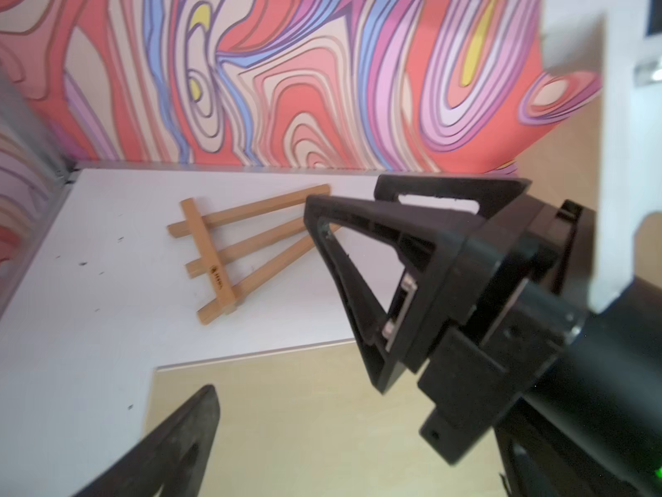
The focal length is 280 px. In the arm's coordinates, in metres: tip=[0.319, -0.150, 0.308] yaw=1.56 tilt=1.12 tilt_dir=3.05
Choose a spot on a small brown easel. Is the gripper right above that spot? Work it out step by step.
Small brown easel: pixel (212, 261)
Where the gripper would land: (311, 447)
Error right in the image ~ -0.159 m
Error up in the image ~ 0.200 m
Image right, in the arm's axes = (cos(yaw), sin(yaw)) = (cos(1.56), sin(1.56)) = (0.011, 1.000)
Image up, in the arm's axes = (-sin(yaw), cos(yaw)) = (-1.000, 0.011)
Move = error right * image right + error up * image up = -0.159 * (0.011, 1.000) + 0.200 * (-1.000, 0.011) = (-0.202, -0.157) m
Target = tip + move = (0.319, -0.150) + (-0.202, -0.157) = (0.117, -0.307) m
Distance to move = sqrt((-0.202)**2 + (-0.157)**2) = 0.256 m
Lined up (within 0.02 m)? 0.256 >= 0.02, so no
